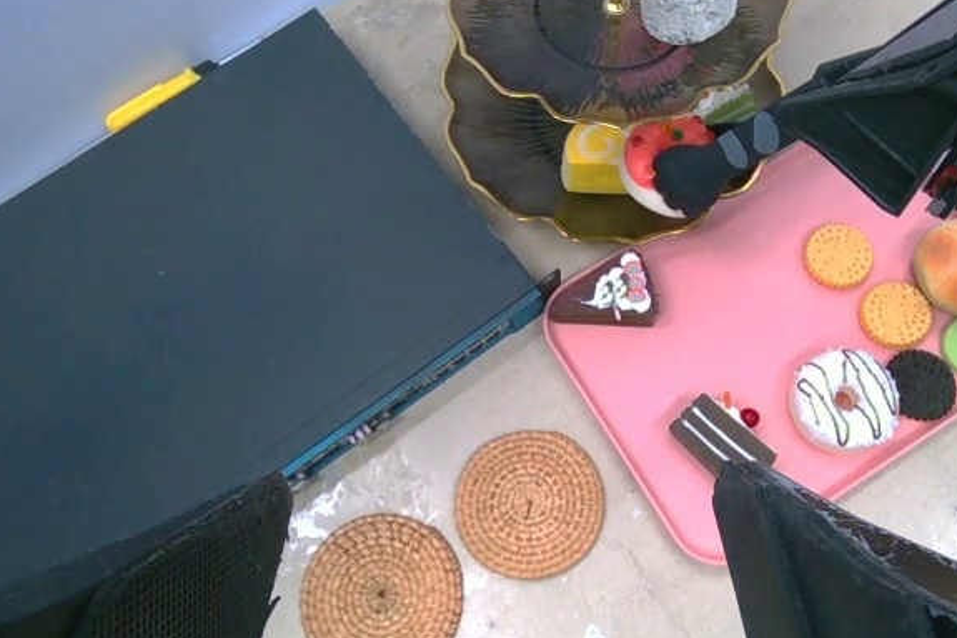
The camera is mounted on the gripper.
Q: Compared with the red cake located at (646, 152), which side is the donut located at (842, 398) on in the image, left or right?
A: Right
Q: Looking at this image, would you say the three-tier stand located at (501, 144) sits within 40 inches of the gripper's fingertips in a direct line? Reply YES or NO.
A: YES
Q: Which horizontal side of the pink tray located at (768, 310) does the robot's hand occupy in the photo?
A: Left
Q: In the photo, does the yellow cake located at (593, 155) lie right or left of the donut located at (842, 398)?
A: Left
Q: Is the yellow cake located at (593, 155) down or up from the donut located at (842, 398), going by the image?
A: Up
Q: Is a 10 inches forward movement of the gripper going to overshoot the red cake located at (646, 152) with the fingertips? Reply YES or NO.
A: NO
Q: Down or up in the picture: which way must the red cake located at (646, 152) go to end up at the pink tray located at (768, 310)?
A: Down
